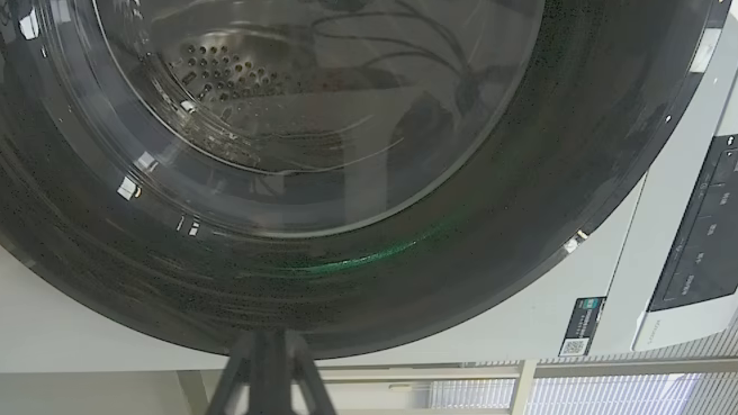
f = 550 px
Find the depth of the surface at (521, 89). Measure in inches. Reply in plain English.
The surface at (521, 89) is at a depth of 16.8 inches.
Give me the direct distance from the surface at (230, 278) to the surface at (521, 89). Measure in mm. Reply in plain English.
Straight-line distance, the surface at (230, 278) to the surface at (521, 89): 267 millimeters.
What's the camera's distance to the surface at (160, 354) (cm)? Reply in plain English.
The surface at (160, 354) is at a depth of 45.0 centimeters.
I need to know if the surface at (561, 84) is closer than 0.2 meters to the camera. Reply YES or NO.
NO.
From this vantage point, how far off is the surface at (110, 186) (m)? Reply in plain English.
The distance from the camera to the surface at (110, 186) is 0.426 meters.
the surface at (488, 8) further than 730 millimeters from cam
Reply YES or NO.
NO.
